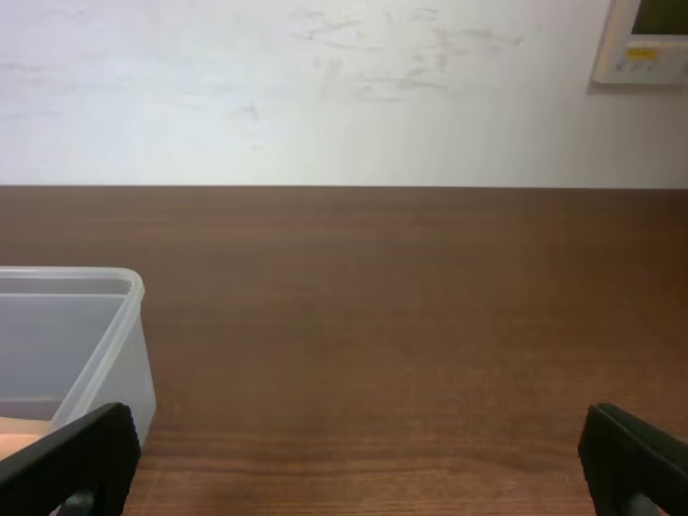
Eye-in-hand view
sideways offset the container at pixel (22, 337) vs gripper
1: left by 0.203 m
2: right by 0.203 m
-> 1
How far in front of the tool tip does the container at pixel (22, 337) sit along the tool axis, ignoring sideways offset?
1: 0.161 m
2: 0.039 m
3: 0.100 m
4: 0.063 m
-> 1
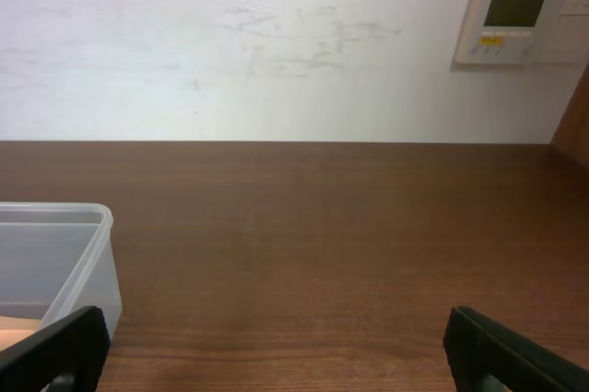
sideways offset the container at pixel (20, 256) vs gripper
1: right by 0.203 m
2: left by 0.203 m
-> 2
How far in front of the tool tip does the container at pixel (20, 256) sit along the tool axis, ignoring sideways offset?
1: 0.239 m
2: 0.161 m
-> 2
